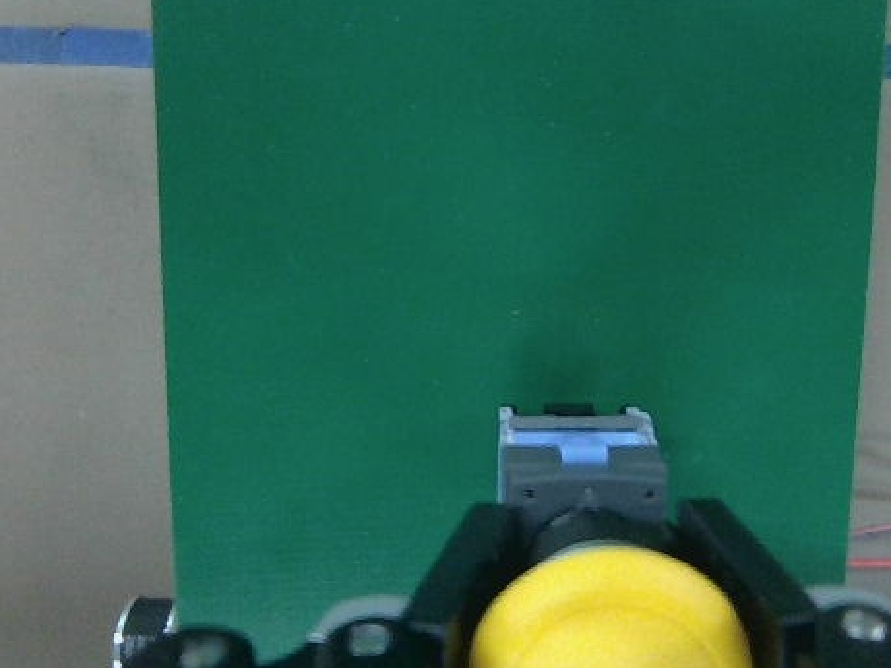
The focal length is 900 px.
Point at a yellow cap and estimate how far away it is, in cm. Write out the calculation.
Pixel: (603, 614)
Opposite edges: (485, 616), (737, 616)
Size in pixels = 737 - 485 = 252 px
True size ≈ 3.2 cm
Distance from the camera = focal length × true size / size in pixels = 900 × 3.2 / 252 = 11.4 cm
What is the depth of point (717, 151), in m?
0.186
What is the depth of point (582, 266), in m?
0.189
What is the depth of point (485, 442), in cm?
19.4
